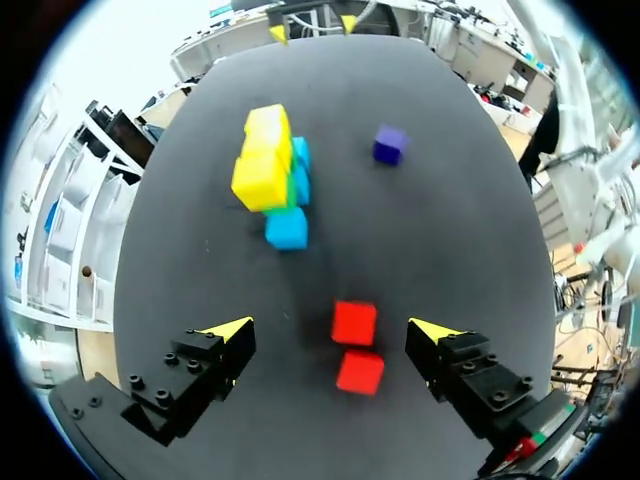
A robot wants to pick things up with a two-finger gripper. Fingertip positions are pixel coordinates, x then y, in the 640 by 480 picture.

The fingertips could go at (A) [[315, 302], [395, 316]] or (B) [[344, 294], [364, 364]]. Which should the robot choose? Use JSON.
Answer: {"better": "A", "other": "blocked"}

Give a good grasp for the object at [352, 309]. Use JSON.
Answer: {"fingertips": [[322, 317], [383, 325]]}

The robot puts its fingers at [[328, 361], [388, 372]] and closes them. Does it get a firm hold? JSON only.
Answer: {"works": true}

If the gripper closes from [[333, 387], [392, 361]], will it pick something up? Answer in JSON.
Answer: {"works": true}

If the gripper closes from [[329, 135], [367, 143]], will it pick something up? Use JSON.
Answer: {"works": false, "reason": "misses"}

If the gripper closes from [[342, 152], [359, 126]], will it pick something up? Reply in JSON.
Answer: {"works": false, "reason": "misses"}

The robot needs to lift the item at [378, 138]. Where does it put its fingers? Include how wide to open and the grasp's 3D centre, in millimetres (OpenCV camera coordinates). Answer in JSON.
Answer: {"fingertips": [[368, 144], [409, 158]], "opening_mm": 53, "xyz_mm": [71, -112, 227]}

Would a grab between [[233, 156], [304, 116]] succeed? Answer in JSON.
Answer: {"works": true}

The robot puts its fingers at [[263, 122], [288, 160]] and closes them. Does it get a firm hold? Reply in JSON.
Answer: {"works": false, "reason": "finger_hits_object"}

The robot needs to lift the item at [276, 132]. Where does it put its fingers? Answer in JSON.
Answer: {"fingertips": [[232, 162], [318, 150]]}

